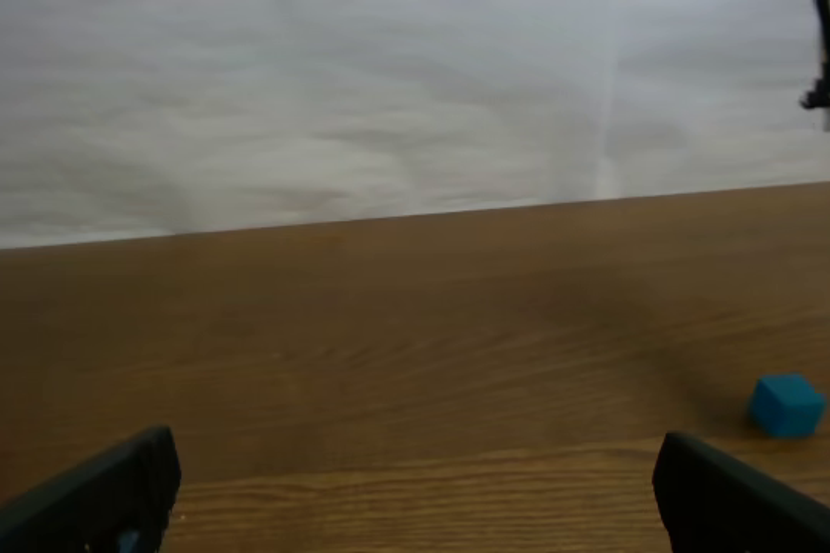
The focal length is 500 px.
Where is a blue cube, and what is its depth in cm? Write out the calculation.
Location: (786, 403)
Edges: (787, 375), (787, 438)
Span in pixels = 438 − 375 = 63 px
Physical span ≈ 3.8 cm
Distance from the camera = focal length × physical span ÷ span in pixels = 500 × 3.8 ÷ 63 = 30.2 cm
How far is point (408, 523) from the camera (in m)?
0.27
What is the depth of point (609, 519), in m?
0.26
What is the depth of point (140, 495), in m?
0.09
